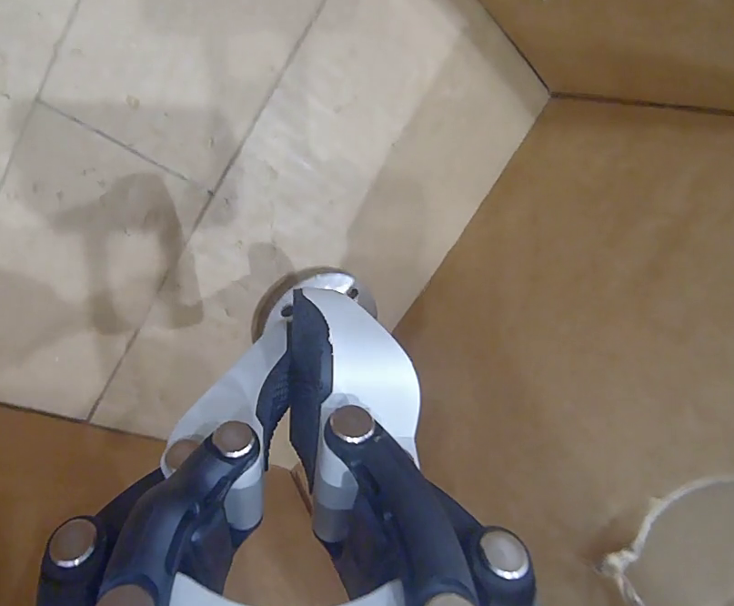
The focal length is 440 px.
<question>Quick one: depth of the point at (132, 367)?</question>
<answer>16.6 centimeters</answer>
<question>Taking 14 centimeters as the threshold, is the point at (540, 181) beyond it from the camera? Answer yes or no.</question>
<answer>yes</answer>
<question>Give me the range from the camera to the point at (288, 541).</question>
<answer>18.4 centimeters</answer>
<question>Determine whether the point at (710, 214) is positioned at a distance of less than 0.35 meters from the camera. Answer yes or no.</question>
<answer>yes</answer>
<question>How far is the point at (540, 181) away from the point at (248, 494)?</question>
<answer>17.9 centimeters</answer>
